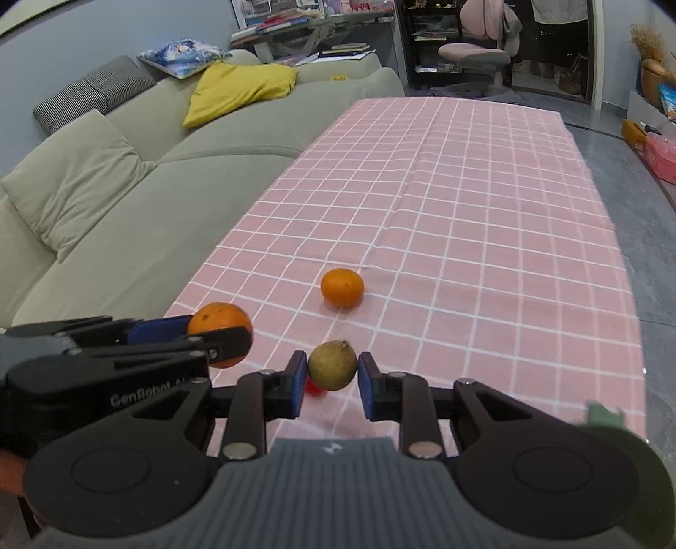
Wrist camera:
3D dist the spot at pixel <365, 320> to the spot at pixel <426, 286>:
8 centimetres
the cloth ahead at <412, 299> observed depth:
33 centimetres
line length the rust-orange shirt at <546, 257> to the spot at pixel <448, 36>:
not in the image
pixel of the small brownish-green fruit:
<333, 365>
